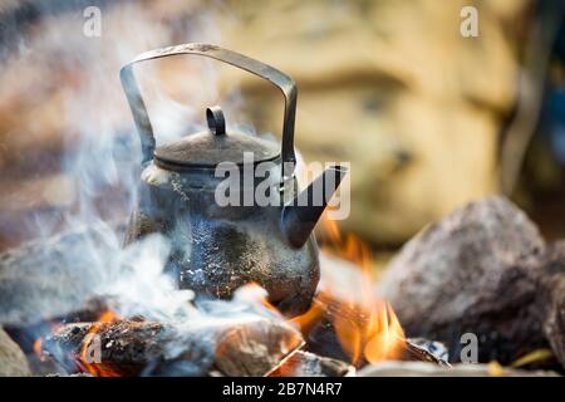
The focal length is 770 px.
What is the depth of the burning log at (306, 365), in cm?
191.5
